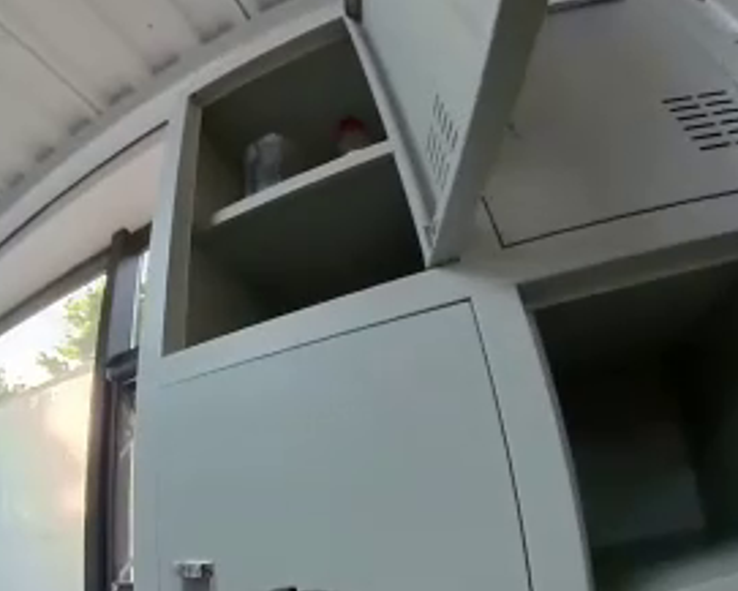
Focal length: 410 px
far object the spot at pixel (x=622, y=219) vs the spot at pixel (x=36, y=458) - the spot at pixel (x=36, y=458)
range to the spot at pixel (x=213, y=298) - 17.8 inches
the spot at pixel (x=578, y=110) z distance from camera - 13.0 inches
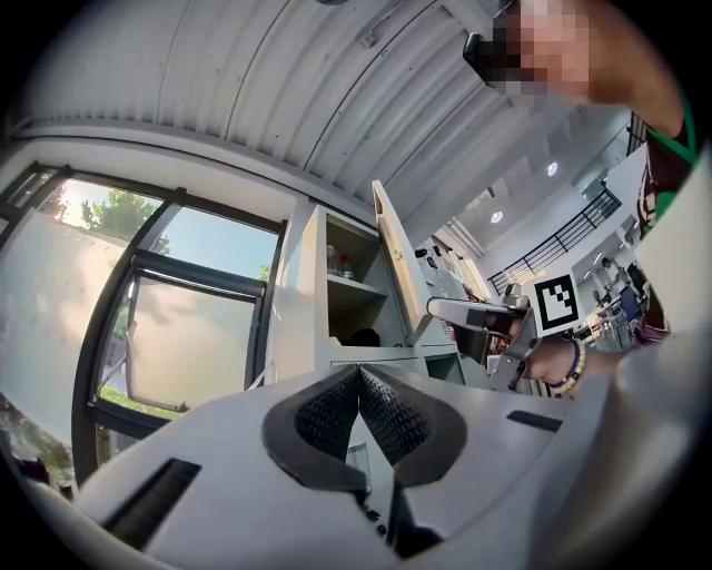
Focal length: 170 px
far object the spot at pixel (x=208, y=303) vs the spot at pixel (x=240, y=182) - the spot at pixel (x=240, y=182)
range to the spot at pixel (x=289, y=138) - 41.4 inches
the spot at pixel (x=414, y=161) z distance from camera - 52.7 inches
